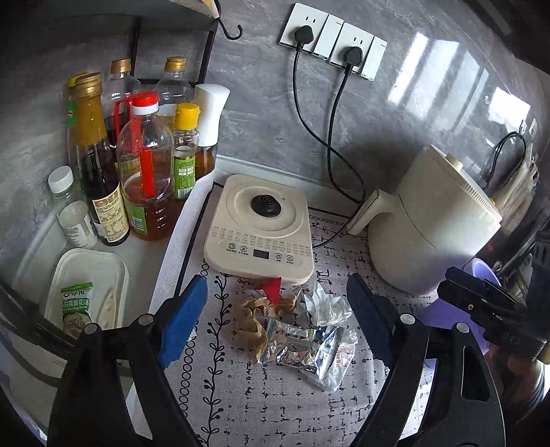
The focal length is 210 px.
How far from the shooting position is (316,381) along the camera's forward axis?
218 millimetres

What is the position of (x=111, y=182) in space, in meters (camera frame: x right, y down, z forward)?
(-0.210, -0.052, 0.212)

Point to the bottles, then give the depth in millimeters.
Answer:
(144,172), 216 millimeters

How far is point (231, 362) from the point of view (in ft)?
0.723

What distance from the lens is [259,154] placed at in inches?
16.74

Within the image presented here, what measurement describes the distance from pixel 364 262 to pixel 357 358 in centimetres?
20.2

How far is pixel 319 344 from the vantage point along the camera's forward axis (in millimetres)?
233

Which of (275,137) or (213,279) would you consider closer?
(213,279)

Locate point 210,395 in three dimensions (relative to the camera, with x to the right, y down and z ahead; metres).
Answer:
(-0.076, 0.202, 0.181)

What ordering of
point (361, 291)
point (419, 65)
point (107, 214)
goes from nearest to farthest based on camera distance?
point (361, 291) < point (107, 214) < point (419, 65)

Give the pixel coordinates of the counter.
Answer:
(241,408)

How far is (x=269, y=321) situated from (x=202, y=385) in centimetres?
12.5

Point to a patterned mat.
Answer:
[276, 408]

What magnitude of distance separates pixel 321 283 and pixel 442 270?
242 millimetres

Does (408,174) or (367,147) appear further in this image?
(367,147)

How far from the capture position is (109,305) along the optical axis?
0.638 feet

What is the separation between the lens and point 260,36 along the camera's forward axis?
25.5cm

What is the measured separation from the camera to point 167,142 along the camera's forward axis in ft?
0.744

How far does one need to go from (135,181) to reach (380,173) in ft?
1.565

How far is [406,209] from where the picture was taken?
1.096ft
